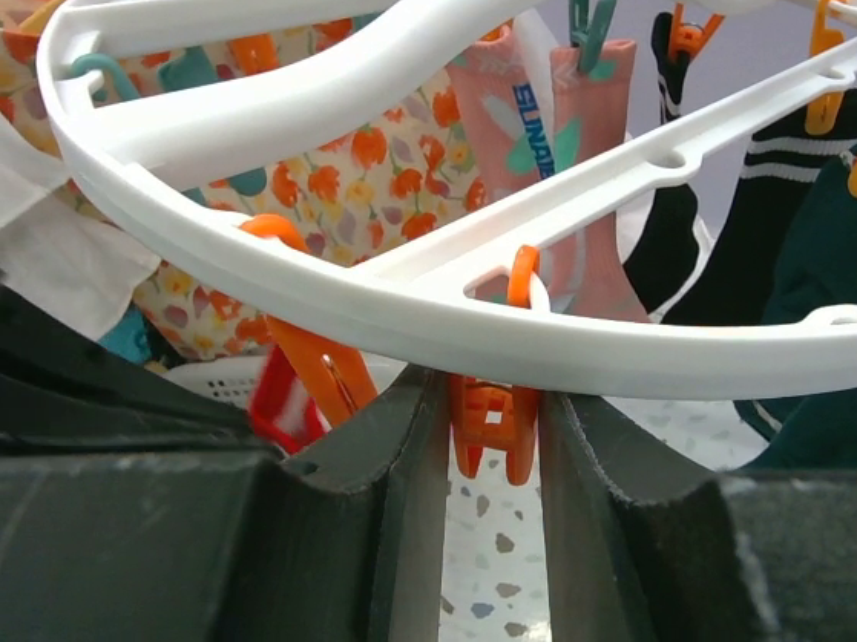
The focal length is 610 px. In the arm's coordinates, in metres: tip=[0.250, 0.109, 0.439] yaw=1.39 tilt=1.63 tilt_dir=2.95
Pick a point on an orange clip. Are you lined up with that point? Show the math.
Orange clip: pixel (476, 400)
Where the gripper would land, going straight down: (494, 356)
Offset right in the image ≈ -0.003 m
Offset up in the image ≈ -0.018 m
Image right, in the arm's axes = (cos(yaw), sin(yaw)) = (cos(1.39), sin(1.39)) = (0.180, 0.984)
Image up, in the arm's axes = (-sin(yaw), cos(yaw)) = (-0.984, 0.180)
Move = offset right · image right + offset up · image up = -0.003 · (0.180, 0.984) + (-0.018) · (-0.984, 0.180) = (0.017, -0.006) m
Goal = tip + move = (0.250, 0.109) + (0.017, -0.006) = (0.267, 0.103) m
Distance to move = √(0.017² + (-0.006)²) = 0.018 m
Lined up (within 0.02 m)? 0.018 < 0.02, so yes
